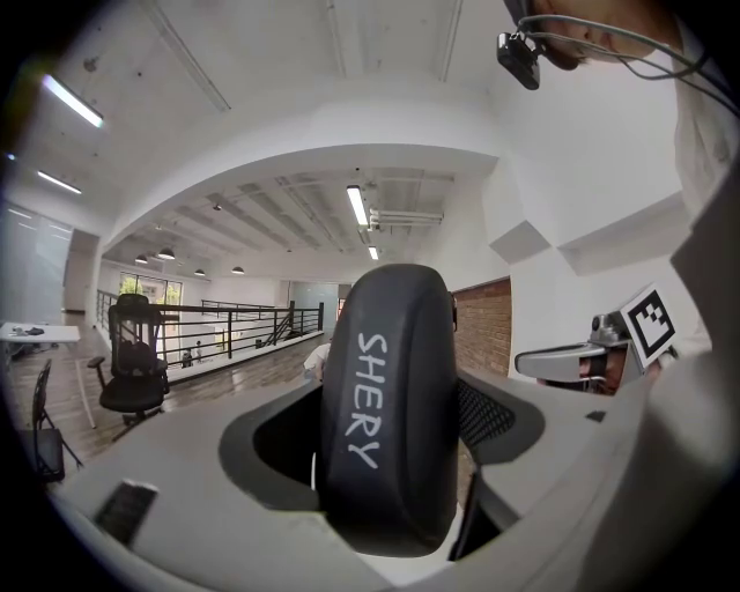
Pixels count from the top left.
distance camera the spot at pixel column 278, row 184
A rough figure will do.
~2214 mm
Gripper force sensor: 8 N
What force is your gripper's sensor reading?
The gripper force sensor reads 8 N.
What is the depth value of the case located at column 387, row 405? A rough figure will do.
~64 mm
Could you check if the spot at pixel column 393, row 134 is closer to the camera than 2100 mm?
yes
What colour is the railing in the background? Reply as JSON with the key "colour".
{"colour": "black"}
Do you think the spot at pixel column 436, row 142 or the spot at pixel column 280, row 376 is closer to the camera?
the spot at pixel column 436, row 142
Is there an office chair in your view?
Yes, there is.
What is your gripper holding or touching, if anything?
A black, rounded case-like object
